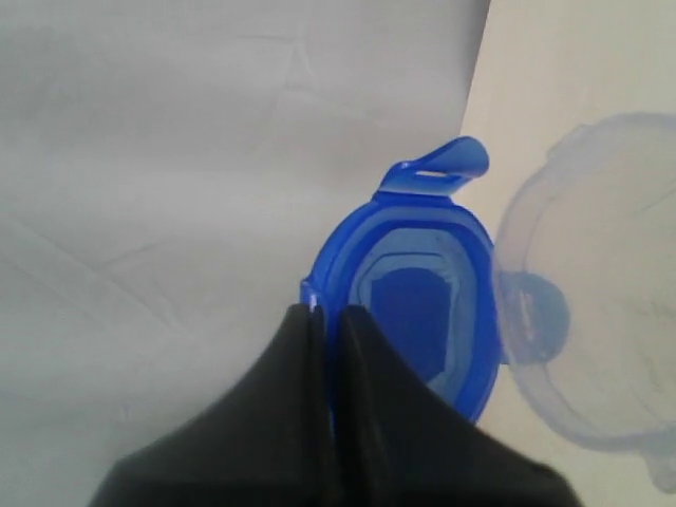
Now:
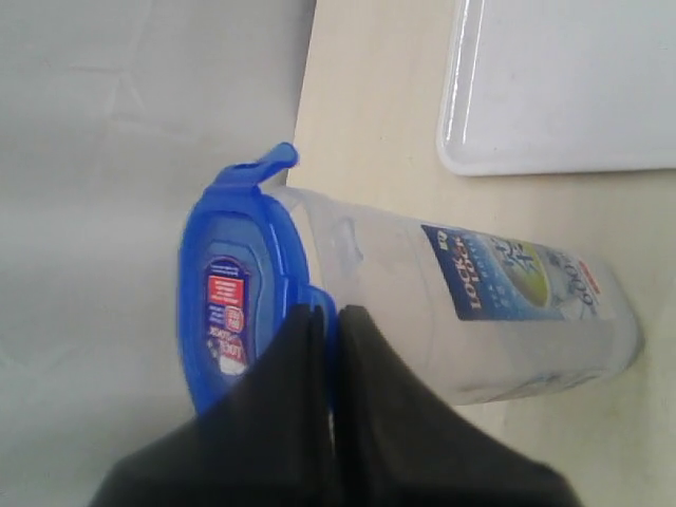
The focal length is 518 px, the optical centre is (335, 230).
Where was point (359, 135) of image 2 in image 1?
[560, 109]
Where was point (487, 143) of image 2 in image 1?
out of view
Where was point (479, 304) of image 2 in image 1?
out of view
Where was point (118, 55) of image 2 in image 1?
[294, 23]
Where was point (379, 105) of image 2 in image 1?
[593, 72]
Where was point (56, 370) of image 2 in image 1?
[214, 339]
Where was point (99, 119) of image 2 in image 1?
[272, 89]
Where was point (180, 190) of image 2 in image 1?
[342, 167]
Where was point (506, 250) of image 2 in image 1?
out of view
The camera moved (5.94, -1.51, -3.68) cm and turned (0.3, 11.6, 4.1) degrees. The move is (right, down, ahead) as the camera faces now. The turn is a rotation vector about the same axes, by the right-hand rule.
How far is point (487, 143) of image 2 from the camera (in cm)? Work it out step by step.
Same point in image 1: out of view, so can't triangulate
Depth by eye ≈ 32.8 cm
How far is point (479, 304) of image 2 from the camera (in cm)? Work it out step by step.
Same point in image 1: out of view, so can't triangulate
Depth by eye ≈ 16.9 cm
